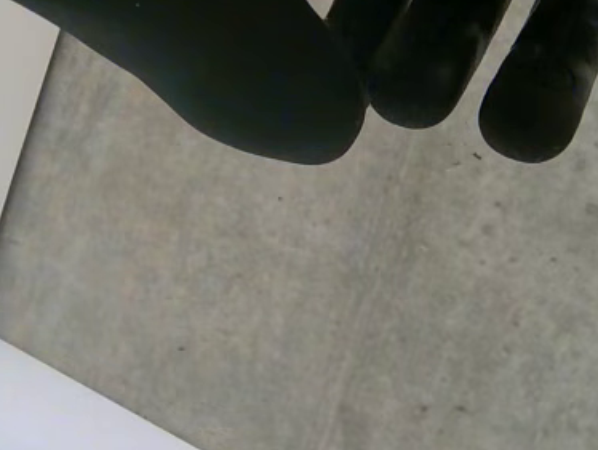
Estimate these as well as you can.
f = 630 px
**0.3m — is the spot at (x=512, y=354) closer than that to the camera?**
nope

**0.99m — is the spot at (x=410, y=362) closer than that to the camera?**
yep

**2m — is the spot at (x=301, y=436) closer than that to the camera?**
yep

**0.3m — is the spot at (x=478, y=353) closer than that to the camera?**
nope

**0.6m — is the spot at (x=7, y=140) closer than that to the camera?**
nope

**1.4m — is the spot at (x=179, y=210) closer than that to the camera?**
yep

